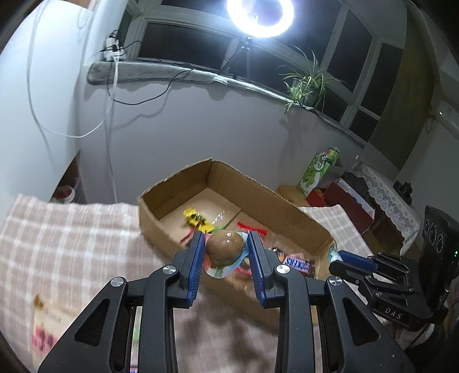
Would the robot find the brown egg-shaped snack too wide for its fingers, which open to 6 cm? Return a boolean. Answer: false
Picture-wise, does getting the brown egg-shaped snack to the cardboard box at (x=211, y=187) require moving it down or up? Answer: up
Which is true of the cardboard box at (x=211, y=187) compared with the brown egg-shaped snack: it is farther from the camera, or it is closer to the camera? Answer: farther
